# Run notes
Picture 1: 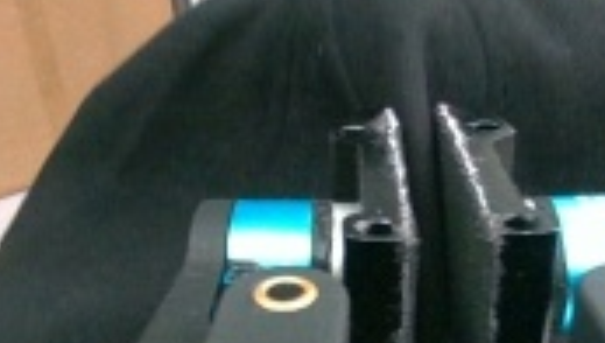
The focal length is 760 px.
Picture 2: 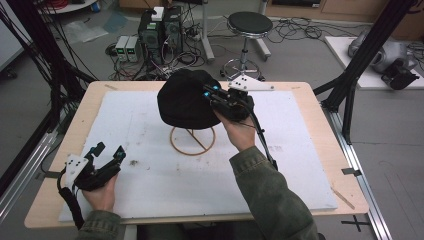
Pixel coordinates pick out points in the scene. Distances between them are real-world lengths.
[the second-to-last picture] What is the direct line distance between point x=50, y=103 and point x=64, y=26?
Around 0.20m.
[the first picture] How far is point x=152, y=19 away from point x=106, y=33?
Around 0.12m.
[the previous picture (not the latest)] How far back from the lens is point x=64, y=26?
Around 1.83m.
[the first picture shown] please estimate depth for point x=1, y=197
Around 1.94m.
